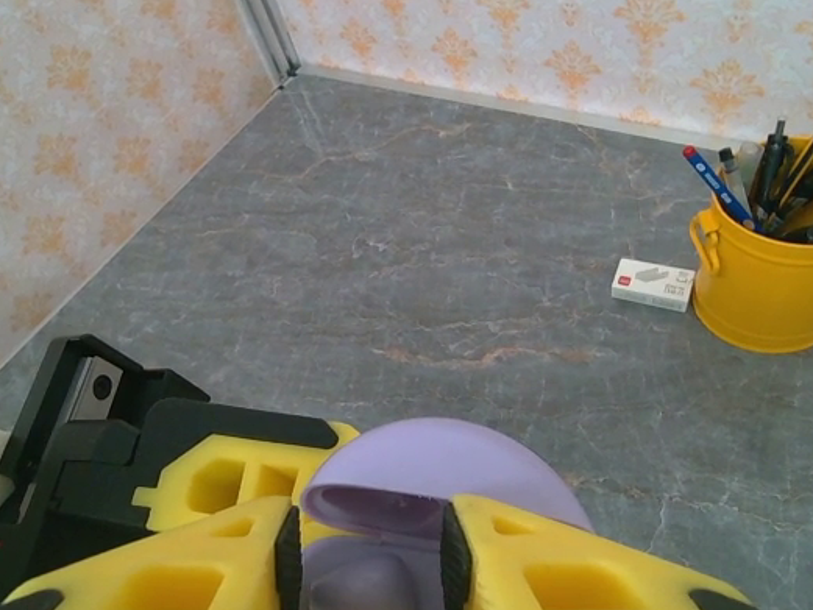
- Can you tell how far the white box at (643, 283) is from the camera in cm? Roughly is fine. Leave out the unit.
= 47
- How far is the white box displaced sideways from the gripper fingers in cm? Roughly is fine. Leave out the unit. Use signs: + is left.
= -21
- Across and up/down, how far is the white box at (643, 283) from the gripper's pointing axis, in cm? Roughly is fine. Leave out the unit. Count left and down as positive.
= [-21, 12]
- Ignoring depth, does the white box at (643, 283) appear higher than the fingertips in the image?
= yes
